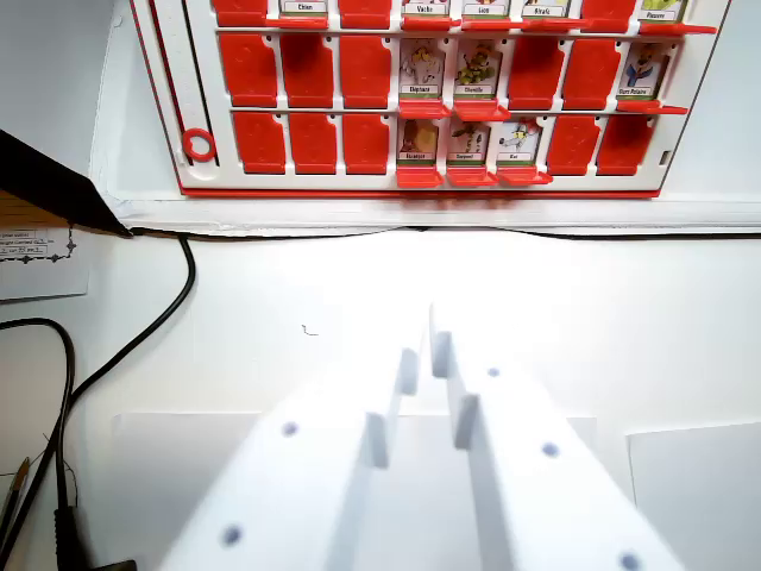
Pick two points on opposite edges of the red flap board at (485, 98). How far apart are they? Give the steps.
Actual size ≈ 30.6 cm
Endpoints: (155, 98), (695, 98)
Size in the image = 695 - 155 = 540 px
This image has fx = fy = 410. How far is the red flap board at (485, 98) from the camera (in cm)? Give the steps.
Depth = focal length · actual size / size in the image = 410 · 30.6 / 540 = 23.2 cm
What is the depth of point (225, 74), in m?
0.225
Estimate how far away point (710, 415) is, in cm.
25.5
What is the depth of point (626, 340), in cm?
26.6
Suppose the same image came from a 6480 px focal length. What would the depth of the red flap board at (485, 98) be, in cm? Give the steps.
Depth = focal length · actual size / size in the image = 6480 · 30.6 / 540 = 367.2 cm
